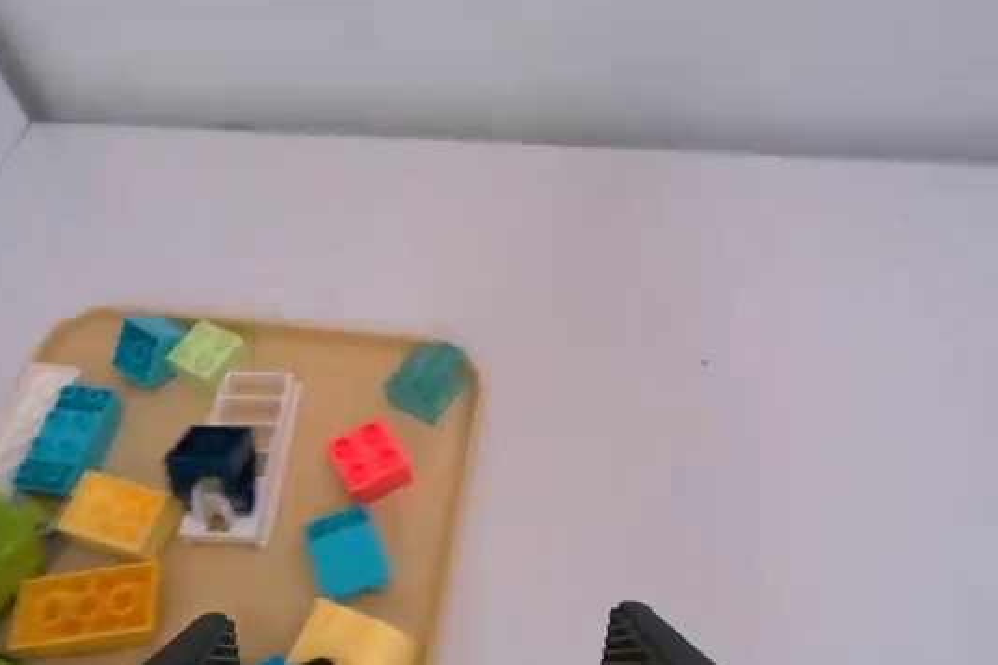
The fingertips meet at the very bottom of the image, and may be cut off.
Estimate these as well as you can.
Along the gripper's pointing direction, the dark blue block lies ahead of the fingertips by 21.1 centimeters.
The left/right gap between the gripper fingers and the wooden tray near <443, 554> measures 1.1 centimeters right.
The separation between the fingertips and the pale yellow brick near <352, 652> measures 22.5 centimeters.
To be level with the wooden tray, the gripper must still advance 20.4 centimeters.
The forward offset of the orange-yellow brick near <84, 610> from the gripper's fingertips along the tool axis is 17.9 centimeters.
Relative to the end effector, the red brick near <370, 461> falls on the left.
